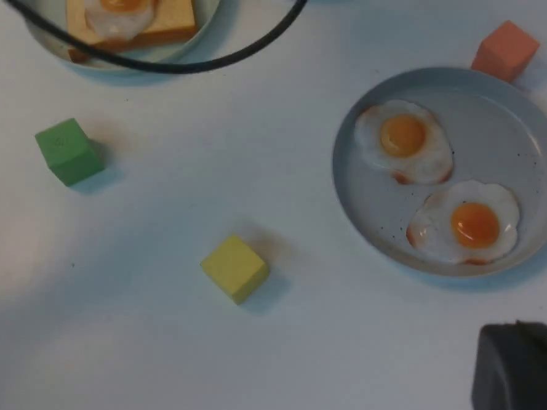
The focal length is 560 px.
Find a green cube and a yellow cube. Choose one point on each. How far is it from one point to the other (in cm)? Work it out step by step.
Green cube: at (68, 152), depth ≈ 43.2 cm
Yellow cube: at (235, 268), depth ≈ 40.5 cm
Difference in the image plane ≈ 15.8 cm
Depth difference = 43.2 - 40.5 = 2.7 cm
Distance = sqrt(difference in the image plane^2 + depth difference^2) = sqrt(15.8^2 + 2.7^2) = 16.0 cm
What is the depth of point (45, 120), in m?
0.488
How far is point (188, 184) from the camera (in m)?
0.465
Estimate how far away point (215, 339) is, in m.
0.421
